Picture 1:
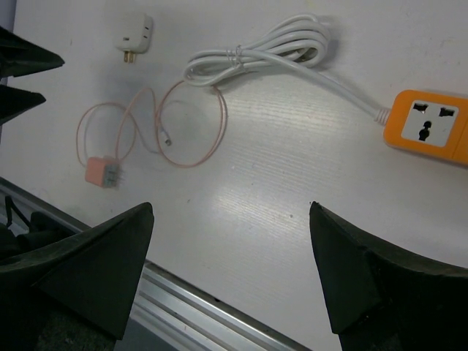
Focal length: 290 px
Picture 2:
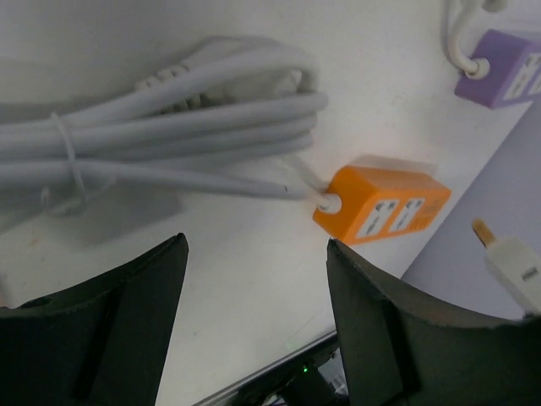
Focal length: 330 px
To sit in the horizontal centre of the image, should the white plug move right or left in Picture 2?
left

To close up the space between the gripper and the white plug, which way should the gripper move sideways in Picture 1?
left

